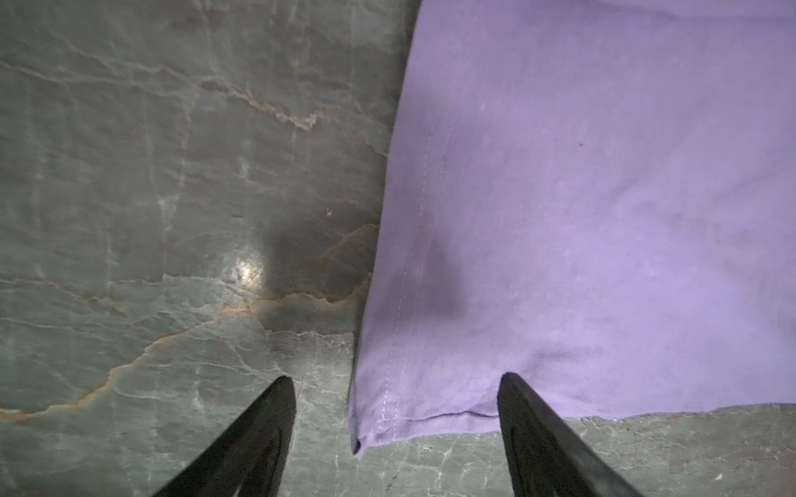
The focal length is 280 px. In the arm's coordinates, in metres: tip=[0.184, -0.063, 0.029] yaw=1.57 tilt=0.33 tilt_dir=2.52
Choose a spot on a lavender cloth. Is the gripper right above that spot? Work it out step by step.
Lavender cloth: pixel (587, 254)
Going straight down, the gripper lands at: (384, 357)
Offset right in the image ≈ 0.087 m
Offset up in the image ≈ 0.038 m
Image right, in the arm's axes = (cos(yaw), sin(yaw)) = (cos(1.57), sin(1.57)) = (0.001, 1.000)
Image up, in the arm's axes = (-sin(yaw), cos(yaw)) = (-1.000, 0.001)
Move = offset right × image right + offset up × image up = 0.087 × (0.001, 1.000) + 0.038 × (-1.000, 0.001) = (-0.038, 0.087) m
Target = tip + move = (0.184, -0.063) + (-0.038, 0.087) = (0.146, 0.024) m
Distance to move = √((-0.038)² + 0.087²) = 0.095 m
Lined up (within 0.02 m)? 0.095 ≥ 0.02, so no
